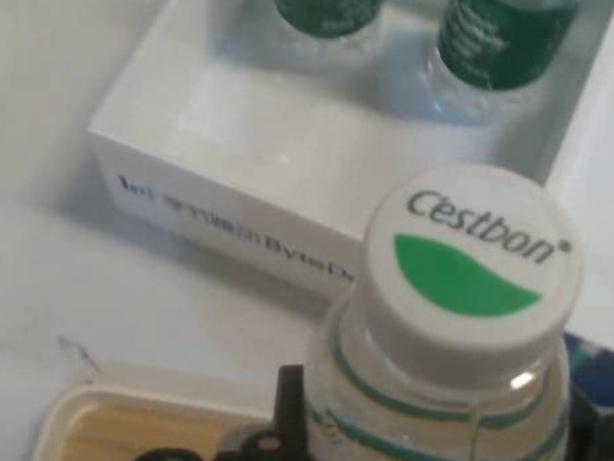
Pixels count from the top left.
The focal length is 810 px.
- The held bottle at column 455, row 385 — depth?
- About 12.8 cm.
- I want to know how far the spot at column 393, row 282 is from the camera.
- About 12.5 cm.
- How far away from the viewer does the spot at column 512, row 40 sit?
- About 39.1 cm.
- distance from camera to the spot at column 559, row 40?
- About 40.1 cm.
- Tell me if the spot at column 152, row 280 is beyond 20 cm from the camera. Reply YES or NO.
- YES.
